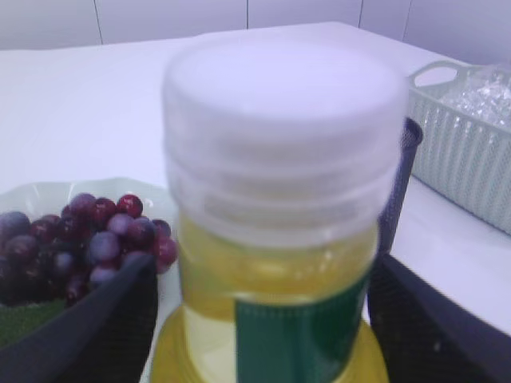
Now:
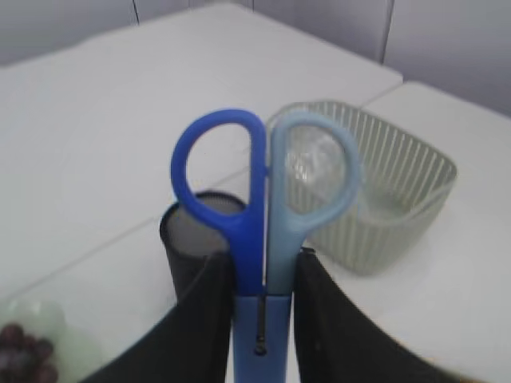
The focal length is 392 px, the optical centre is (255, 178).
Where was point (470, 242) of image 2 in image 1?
out of view
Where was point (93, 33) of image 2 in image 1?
[204, 32]
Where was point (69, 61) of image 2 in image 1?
[182, 46]
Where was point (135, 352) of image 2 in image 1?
on the gripper
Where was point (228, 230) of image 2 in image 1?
moved
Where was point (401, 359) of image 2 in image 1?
on the gripper
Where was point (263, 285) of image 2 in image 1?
moved
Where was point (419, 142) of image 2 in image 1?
out of view
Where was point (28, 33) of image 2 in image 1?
[147, 22]
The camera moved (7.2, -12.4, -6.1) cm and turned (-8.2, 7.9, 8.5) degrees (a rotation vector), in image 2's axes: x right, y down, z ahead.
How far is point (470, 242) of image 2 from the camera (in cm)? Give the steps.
In image 1: out of view, so can't triangulate
Estimated depth ≈ 45.5 cm
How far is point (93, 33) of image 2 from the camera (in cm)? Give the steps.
In image 1: (204, 32)
Lens distortion: small
Without the rotation = (204, 32) rotated by (8.2, -7.9, -8.5) degrees = (114, -27)
Disparity in y = -27 - 33 = -60 px
Pixels from centre = -27 - 178 = -205 px
Depth = (focal length × move down - pixels from centre × move ahead) / disparity = (392 × (-12.4) - (-205) × (-6.1)) / (-60) = (-4860.8 - 1250.5) / (-60) = -6111.3 / (-60) = 101.9 cm
